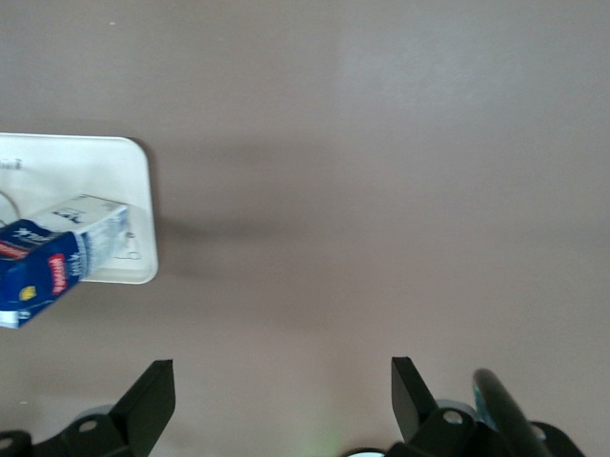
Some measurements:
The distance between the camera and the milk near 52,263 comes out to 392 mm.
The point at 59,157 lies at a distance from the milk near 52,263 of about 197 mm.
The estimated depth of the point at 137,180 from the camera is 514 mm.
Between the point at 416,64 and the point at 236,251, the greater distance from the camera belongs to the point at 236,251.
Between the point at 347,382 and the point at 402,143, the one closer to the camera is the point at 402,143.
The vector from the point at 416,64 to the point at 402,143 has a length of 96 mm.
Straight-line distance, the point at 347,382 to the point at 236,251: 284 mm.
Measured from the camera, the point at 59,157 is 512 mm away.
